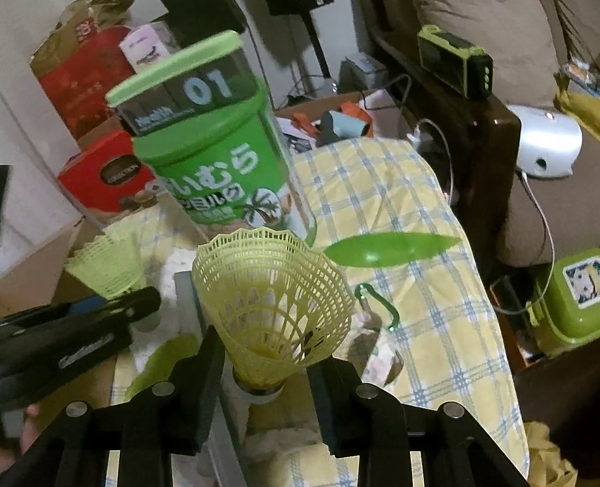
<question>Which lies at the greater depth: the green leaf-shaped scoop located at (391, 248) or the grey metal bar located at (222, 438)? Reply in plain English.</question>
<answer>Of the two, the green leaf-shaped scoop located at (391, 248) and the grey metal bar located at (222, 438), the farther is the green leaf-shaped scoop.</answer>
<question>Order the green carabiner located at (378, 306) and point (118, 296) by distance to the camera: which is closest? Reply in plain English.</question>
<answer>Looking at the green carabiner located at (378, 306) and point (118, 296), the camera sits closer to point (118, 296).</answer>
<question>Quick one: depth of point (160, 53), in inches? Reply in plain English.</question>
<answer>The distance from the camera to point (160, 53) is 20.7 in.</answer>
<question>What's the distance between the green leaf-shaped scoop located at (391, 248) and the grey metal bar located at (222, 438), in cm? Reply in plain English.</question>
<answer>From the green leaf-shaped scoop located at (391, 248) to the grey metal bar located at (222, 438) it is 19.1 cm.</answer>
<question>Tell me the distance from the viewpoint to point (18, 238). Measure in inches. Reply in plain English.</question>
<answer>From the viewpoint of this photo, point (18, 238) is 14.0 in away.</answer>
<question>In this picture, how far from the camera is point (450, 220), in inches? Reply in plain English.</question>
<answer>From where the picture was taken, point (450, 220) is about 9.7 in away.</answer>
